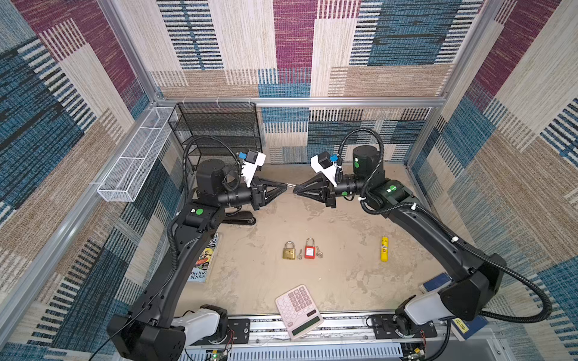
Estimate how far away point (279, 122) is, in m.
1.085
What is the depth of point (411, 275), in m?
0.863
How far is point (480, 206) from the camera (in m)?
0.812
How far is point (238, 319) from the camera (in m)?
0.768
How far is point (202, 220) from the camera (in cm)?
48.5
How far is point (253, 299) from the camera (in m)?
0.804
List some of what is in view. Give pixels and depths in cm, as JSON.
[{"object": "brass padlock", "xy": [288, 253], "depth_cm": 90.2}, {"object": "red safety padlock", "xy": [309, 249], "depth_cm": 90.5}, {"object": "black stapler", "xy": [251, 220], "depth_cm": 100.1}, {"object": "white wire mesh basket", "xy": [148, 141], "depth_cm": 85.5}, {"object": "pink calculator", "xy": [300, 315], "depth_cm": 75.7}]
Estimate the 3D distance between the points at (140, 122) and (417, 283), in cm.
118.1
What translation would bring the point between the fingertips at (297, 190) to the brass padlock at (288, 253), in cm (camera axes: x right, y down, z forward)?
-2.8, 25.2, 26.8
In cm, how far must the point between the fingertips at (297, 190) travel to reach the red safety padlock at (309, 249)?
36.3
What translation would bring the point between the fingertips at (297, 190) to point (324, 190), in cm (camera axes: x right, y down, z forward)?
7.0, 0.0, -4.4
